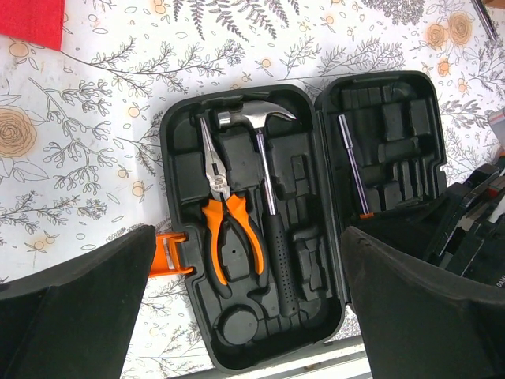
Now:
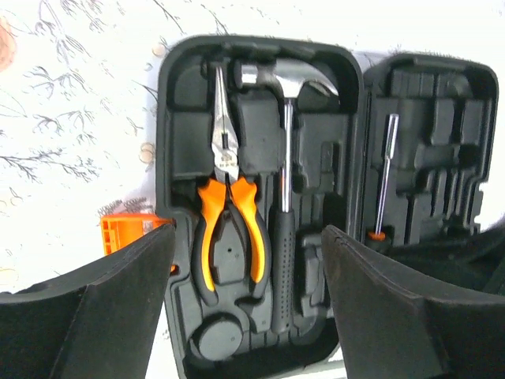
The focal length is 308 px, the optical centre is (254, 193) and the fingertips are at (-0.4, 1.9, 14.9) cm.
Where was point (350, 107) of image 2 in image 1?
[308, 126]
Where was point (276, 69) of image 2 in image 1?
[244, 110]
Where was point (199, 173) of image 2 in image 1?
[199, 196]
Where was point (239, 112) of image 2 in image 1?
[222, 146]
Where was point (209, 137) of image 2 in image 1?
[203, 169]
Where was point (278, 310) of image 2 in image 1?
[283, 297]
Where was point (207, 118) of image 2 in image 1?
[199, 154]
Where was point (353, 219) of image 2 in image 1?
[329, 212]
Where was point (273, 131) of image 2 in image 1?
[250, 155]
